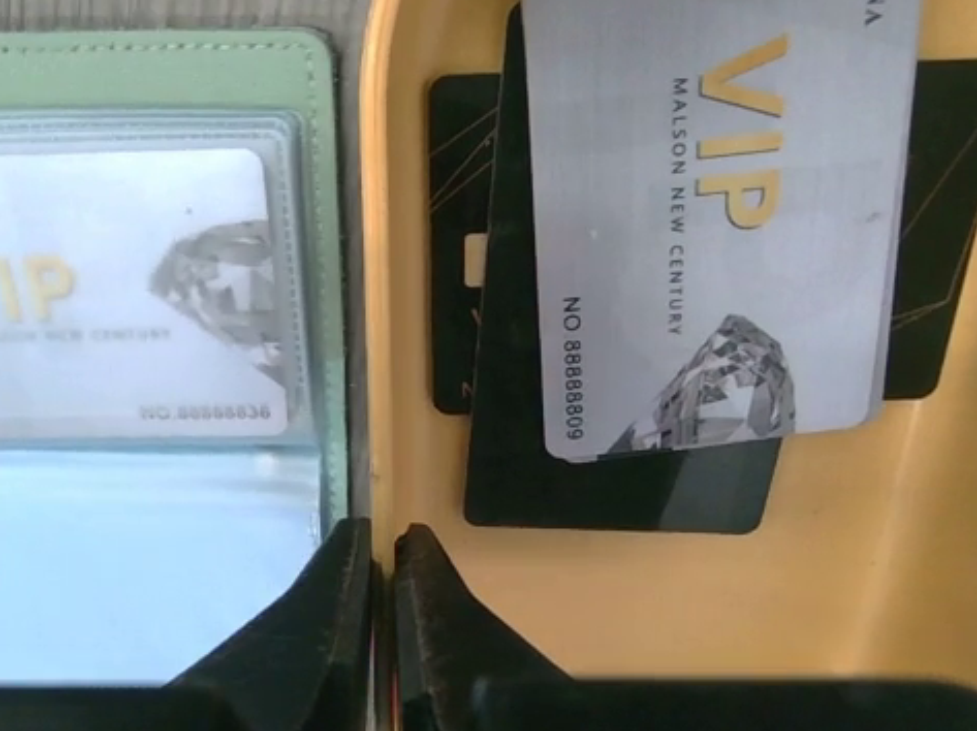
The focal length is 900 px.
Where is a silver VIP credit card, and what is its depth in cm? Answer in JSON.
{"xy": [719, 34], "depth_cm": 12.4}
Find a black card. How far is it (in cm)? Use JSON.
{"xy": [659, 492], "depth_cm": 15.9}
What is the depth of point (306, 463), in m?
0.175
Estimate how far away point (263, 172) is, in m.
0.148
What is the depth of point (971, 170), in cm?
13.9
